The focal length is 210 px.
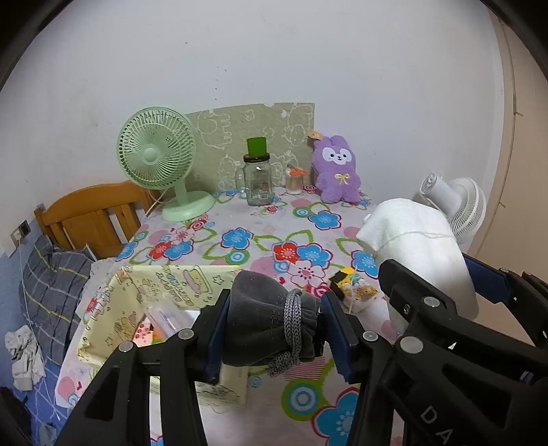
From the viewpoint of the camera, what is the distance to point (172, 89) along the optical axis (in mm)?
479

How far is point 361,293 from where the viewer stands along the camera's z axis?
0.294 m

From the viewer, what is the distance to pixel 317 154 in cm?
58.4

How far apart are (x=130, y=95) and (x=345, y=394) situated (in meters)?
0.926

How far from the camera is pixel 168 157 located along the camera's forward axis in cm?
41.3

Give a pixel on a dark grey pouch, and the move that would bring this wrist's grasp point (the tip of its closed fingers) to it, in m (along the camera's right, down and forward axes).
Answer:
[267,323], offset (-0.004, 0.005, -0.035)

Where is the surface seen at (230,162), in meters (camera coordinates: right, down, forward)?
(-0.152, -0.255, 0.653)

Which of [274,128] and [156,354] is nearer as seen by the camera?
[156,354]

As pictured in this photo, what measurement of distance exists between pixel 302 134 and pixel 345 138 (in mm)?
145

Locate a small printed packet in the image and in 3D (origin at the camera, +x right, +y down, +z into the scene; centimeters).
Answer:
(353, 290), at (11.7, 7.7, 30.0)

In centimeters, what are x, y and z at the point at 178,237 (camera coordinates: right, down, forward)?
(-24.2, -0.5, 48.6)

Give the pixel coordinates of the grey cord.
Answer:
(291, 329)

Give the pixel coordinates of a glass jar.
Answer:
(258, 182)

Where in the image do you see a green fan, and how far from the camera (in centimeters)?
(161, 161), 41.2 centimeters

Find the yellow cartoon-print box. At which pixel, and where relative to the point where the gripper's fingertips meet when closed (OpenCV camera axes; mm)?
[192,278], offset (-109, 15, 126)

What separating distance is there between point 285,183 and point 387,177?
40.6 centimetres

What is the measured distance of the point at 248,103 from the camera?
1.780 feet

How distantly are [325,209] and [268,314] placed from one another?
49.5cm

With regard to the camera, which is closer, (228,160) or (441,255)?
(441,255)

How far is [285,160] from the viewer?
66.2 centimetres

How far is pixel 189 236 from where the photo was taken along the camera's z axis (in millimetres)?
489

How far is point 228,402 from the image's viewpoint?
15.5cm

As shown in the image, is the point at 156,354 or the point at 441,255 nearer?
the point at 156,354
